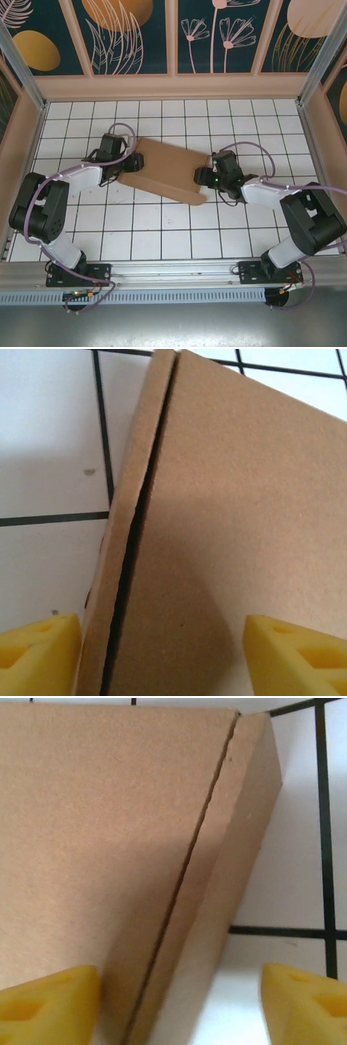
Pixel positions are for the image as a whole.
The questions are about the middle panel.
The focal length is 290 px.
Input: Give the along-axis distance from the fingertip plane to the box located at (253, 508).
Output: 4.3 cm ahead.
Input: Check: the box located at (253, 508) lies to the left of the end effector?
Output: no
